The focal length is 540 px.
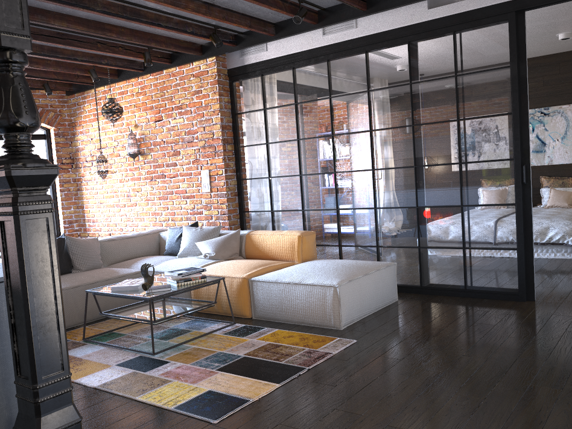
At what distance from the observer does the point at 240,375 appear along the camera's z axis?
318cm

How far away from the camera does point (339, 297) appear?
13.1ft

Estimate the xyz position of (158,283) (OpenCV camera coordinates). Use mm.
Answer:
(-1004, 546, 4207)

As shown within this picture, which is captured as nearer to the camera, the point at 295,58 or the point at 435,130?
the point at 435,130

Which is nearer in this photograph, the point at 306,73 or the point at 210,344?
the point at 210,344

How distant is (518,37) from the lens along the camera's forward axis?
4337mm

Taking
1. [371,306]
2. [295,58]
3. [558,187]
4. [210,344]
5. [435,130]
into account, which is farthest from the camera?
[558,187]

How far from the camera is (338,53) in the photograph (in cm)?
527

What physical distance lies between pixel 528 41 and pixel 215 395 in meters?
6.31

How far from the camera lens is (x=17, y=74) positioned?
193cm

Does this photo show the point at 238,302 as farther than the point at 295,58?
No

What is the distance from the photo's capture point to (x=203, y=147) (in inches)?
245

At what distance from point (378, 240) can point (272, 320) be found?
56.7 inches

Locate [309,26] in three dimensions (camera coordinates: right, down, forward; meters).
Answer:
(0.22, -1.80, 5.17)

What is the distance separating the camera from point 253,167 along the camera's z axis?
6068 millimetres

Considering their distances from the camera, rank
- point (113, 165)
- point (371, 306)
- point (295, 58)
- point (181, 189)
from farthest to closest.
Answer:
point (113, 165)
point (181, 189)
point (295, 58)
point (371, 306)

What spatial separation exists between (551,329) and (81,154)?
642 centimetres

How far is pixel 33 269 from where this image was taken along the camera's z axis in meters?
1.95

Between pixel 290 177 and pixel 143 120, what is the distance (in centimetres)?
226

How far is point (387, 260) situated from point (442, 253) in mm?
561

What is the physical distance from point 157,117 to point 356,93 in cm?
271

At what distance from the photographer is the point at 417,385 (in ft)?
9.41

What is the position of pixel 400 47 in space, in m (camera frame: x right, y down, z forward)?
(1.05, -1.52, 4.90)
